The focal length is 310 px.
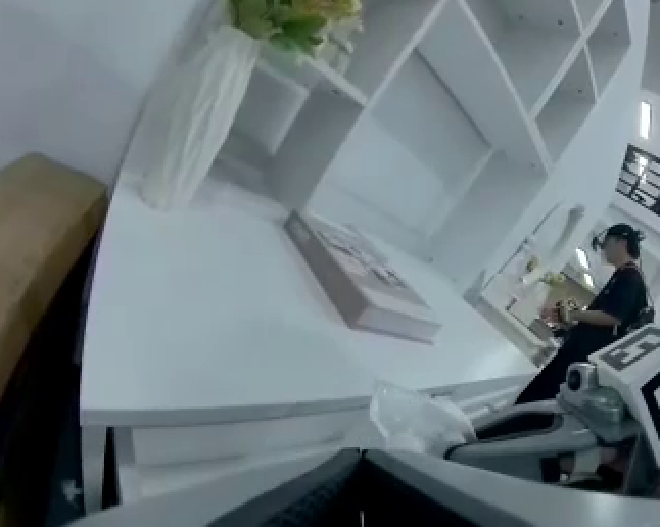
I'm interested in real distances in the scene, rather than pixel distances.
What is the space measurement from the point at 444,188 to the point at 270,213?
0.741m

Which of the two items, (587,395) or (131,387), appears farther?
(587,395)

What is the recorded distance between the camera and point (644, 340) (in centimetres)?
15.7

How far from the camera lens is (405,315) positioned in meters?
0.368

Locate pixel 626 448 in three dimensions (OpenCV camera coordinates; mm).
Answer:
(195, 118, 126)

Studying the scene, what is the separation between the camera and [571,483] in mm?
139

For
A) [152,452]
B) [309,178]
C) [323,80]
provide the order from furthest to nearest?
1. [309,178]
2. [323,80]
3. [152,452]

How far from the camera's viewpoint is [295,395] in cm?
20.1

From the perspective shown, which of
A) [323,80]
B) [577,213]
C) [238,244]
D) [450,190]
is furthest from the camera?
[577,213]

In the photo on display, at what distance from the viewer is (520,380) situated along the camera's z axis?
0.626m

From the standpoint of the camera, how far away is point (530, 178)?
0.923 meters

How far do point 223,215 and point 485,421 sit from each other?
403 millimetres

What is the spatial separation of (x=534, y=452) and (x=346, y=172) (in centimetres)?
79.6

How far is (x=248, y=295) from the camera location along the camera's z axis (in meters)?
0.288

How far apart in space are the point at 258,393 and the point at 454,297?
0.828 m

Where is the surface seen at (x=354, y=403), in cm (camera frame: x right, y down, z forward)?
(1.9, 11.6, 23.7)

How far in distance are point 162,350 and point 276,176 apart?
54.2cm

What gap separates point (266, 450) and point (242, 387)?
0.234 meters

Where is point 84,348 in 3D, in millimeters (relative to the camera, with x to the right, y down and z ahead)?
(-137, 43, 144)

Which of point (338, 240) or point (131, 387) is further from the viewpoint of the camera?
point (338, 240)

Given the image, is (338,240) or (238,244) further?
(338,240)

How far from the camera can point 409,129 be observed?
857mm

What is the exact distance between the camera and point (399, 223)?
3.416ft
